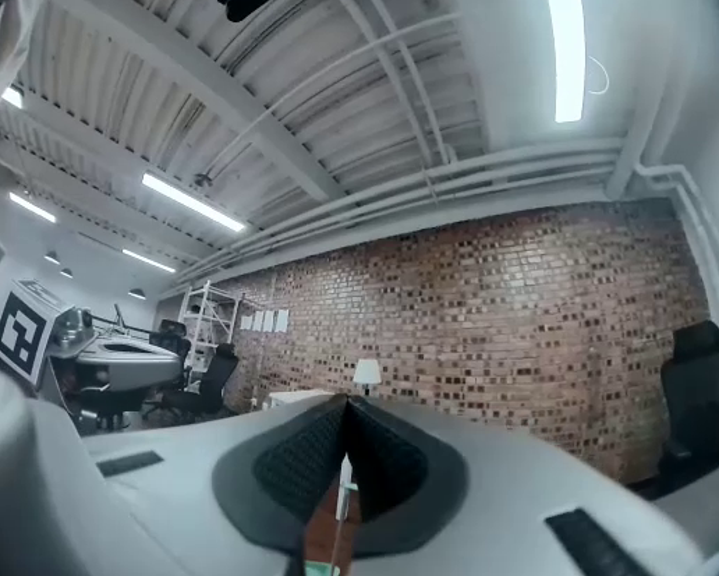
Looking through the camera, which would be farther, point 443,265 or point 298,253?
point 298,253

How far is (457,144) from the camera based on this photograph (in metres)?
1.56

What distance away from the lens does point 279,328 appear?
2.49 m

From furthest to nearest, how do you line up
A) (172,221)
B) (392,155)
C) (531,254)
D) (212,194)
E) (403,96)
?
1. (172,221)
2. (212,194)
3. (392,155)
4. (531,254)
5. (403,96)

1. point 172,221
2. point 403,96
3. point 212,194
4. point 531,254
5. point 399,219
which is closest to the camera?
point 403,96

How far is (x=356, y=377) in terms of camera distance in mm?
1501

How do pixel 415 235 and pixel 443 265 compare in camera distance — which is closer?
pixel 443 265

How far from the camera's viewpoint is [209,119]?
4.262 feet

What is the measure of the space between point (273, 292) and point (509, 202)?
9.530ft

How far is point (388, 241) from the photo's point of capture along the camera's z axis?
209.7 cm

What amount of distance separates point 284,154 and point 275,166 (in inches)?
21.82

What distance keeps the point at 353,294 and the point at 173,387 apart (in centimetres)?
227.1

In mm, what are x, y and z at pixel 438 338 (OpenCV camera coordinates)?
(619, 393, 1578)

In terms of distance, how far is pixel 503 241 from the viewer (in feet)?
5.01

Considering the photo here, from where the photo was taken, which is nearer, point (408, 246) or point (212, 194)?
point (408, 246)

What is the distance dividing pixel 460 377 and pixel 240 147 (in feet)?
9.19

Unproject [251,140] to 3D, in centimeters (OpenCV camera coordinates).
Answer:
(-82.3, -114.5, 130.3)

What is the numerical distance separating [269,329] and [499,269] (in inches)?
103.09

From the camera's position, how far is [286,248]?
2.91m

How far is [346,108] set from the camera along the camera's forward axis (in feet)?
4.41

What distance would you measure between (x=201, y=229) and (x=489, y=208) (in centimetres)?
421.2

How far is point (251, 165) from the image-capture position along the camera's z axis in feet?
6.16

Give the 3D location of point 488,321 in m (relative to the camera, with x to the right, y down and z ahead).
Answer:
(0.961, 0.249, 1.427)
